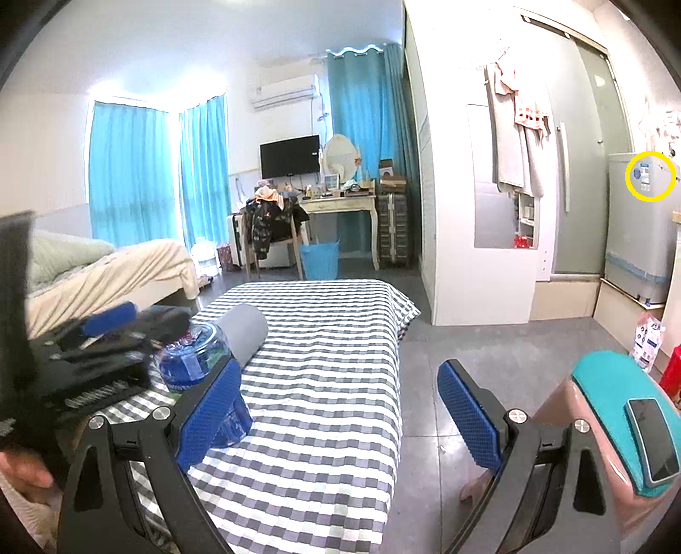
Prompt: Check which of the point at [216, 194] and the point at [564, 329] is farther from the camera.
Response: the point at [216, 194]

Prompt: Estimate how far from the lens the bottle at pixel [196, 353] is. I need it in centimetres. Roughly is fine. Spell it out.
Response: seventeen centimetres

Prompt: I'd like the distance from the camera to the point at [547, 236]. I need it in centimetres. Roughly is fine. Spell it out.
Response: one hundred nine centimetres

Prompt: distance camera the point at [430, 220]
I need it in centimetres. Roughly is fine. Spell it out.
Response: one hundred forty-six centimetres

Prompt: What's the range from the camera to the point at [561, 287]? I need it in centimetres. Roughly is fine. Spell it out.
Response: one hundred fifteen centimetres

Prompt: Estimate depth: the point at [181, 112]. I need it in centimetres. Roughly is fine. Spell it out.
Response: two hundred seventy-nine centimetres

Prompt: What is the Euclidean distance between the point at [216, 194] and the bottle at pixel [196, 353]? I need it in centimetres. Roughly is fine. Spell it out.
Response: three hundred sixty centimetres

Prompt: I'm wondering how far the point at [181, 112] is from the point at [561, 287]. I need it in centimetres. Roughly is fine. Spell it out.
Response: four hundred eighty-four centimetres

